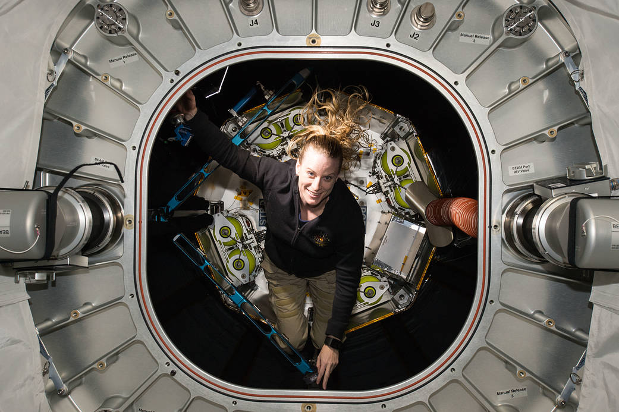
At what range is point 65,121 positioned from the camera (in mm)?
1735

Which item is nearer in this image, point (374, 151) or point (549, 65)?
point (549, 65)

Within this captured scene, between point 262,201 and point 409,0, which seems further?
point 262,201

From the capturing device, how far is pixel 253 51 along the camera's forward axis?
5.97 feet

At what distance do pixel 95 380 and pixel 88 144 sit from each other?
1.21 m

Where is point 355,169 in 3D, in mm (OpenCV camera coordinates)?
(356, -282, 2666)

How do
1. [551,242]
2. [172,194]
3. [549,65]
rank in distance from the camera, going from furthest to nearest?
1. [172,194]
2. [549,65]
3. [551,242]

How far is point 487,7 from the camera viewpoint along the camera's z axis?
175 centimetres

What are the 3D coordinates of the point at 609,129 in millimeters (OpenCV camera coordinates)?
(1263, -320, 1440)

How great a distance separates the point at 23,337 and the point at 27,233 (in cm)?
54

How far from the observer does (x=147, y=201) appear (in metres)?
1.82

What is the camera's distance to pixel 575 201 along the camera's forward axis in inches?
49.6

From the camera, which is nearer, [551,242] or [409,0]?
[551,242]

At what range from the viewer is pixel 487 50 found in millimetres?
1772

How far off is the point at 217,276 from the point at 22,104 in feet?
4.91

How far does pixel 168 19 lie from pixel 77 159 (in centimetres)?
86

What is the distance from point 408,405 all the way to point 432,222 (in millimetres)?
1134

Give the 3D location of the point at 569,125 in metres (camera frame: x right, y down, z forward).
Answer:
(1.27, -0.39, 1.67)

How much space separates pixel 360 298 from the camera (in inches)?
105

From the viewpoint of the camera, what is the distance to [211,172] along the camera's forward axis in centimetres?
236

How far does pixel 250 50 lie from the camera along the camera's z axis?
182 cm

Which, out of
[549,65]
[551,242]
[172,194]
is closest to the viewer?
[551,242]

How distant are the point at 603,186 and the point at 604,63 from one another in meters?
0.53
